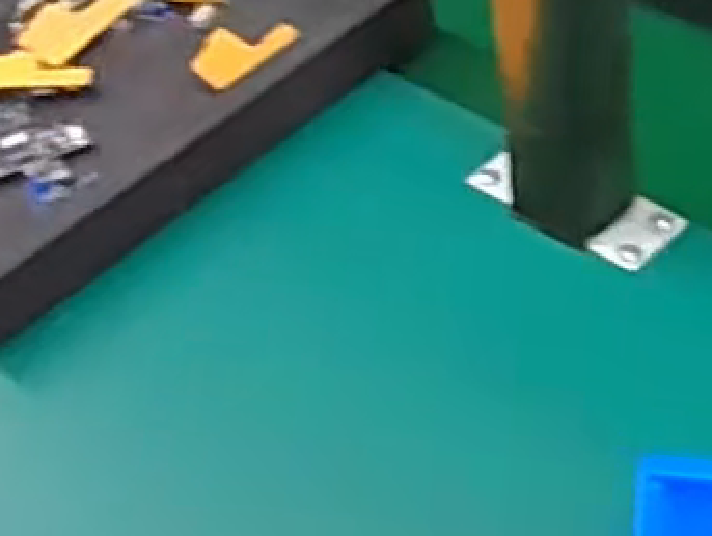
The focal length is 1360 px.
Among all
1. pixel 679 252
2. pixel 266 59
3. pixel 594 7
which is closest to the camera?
pixel 594 7

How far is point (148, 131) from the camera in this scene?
0.660 meters

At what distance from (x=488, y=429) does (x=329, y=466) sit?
0.069 metres

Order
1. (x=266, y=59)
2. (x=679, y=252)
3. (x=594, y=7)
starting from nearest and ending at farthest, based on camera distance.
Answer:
(x=594, y=7)
(x=679, y=252)
(x=266, y=59)

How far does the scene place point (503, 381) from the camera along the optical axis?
1.916ft

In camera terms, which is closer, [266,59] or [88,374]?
[88,374]

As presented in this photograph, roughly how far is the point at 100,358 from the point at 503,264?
0.183m

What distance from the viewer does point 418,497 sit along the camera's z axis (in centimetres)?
56.9

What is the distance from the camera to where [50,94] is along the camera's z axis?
720 mm

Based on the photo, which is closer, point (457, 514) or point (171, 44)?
point (457, 514)

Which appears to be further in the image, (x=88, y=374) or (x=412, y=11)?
(x=412, y=11)

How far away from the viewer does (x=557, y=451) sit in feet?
1.848

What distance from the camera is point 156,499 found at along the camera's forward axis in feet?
1.897

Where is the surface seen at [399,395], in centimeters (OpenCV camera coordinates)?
(1.9, 5.5, 59.2)

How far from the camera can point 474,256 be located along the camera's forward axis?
61.4cm

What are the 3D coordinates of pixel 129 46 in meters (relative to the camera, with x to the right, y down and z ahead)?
(-0.121, -0.119, 0.734)

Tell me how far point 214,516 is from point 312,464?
4.5 cm

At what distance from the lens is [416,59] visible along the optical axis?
0.715m

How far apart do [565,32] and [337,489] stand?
211mm

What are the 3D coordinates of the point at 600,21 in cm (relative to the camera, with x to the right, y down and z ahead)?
(9.8, -9.9, 53.7)

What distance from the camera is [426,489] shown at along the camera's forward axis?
1.869ft

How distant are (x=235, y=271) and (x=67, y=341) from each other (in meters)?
0.080

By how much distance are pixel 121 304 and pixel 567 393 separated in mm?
206
